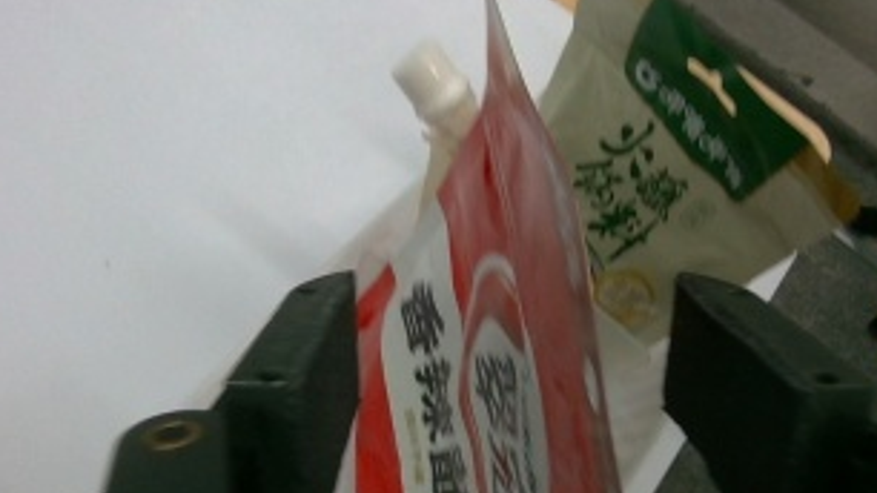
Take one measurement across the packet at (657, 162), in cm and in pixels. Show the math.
True size ≈ 12.4 cm
Edge pixels: (564, 47), (749, 277)
Size in pixels = sqrt((749 - 564)^2 + (277 - 47)^2) = 295 px
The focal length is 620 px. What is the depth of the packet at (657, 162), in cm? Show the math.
Distance from the camera = focal length * true size / size in pixels = 620 * 12.4 / 295 = 26.1 cm
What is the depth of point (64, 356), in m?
0.280
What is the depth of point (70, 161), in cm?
31.7
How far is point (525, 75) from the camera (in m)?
0.402
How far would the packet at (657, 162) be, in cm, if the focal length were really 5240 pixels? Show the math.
Distance from the camera = focal length * true size / size in pixels = 5240 * 12.4 / 295 = 220.3 cm
